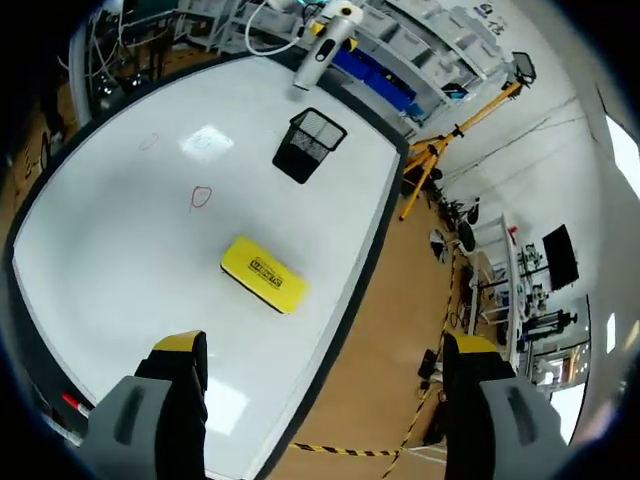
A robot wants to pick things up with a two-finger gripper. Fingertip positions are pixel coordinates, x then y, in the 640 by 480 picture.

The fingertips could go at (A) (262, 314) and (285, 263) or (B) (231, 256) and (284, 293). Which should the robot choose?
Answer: A

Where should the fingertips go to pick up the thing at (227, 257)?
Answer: [[245, 300], [276, 257]]

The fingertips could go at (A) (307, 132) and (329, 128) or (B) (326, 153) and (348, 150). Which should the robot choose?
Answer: A

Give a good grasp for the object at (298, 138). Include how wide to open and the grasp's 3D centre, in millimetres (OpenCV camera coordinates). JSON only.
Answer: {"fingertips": [[283, 129], [327, 163]], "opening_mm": 90, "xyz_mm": [-31, -152, 298]}

